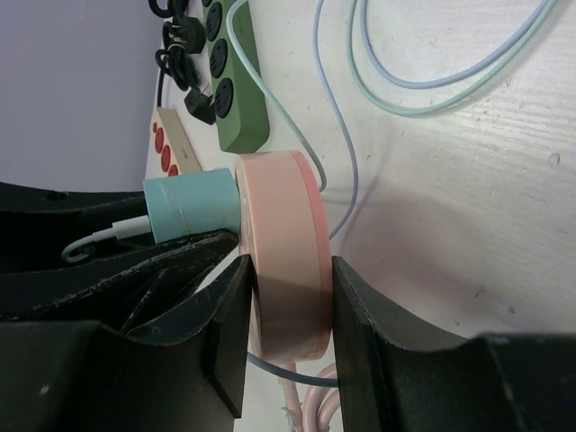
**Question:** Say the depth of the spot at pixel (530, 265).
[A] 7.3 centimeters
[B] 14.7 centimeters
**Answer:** [B] 14.7 centimeters

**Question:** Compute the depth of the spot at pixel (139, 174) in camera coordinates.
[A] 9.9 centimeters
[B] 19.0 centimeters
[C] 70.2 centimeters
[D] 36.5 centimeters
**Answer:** [C] 70.2 centimeters

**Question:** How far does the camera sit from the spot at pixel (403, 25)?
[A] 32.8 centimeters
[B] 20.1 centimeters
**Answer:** [B] 20.1 centimeters

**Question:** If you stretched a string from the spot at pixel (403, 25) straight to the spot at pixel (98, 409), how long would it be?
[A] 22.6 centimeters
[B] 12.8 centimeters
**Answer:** [A] 22.6 centimeters

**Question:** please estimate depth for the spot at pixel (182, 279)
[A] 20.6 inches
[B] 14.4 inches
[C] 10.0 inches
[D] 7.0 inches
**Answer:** [D] 7.0 inches

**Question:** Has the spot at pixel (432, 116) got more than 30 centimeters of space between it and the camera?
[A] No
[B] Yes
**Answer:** [A] No

